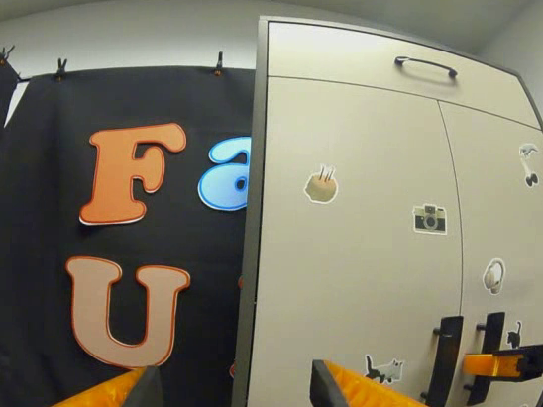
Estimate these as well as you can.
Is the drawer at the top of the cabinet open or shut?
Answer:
The top drawer is shut.
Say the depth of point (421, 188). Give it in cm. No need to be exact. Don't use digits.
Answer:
thirty-seven centimetres
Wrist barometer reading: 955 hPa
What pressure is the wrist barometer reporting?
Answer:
The wrist barometer is reporting 955 hPa.
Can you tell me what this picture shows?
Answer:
It shows a pale cabinet decorated with stickers, standing in front of a black backdrop with large colourful letters on it, with orange and black gripper parts visible near the bottom.
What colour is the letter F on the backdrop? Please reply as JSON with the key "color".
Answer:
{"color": "orange"}
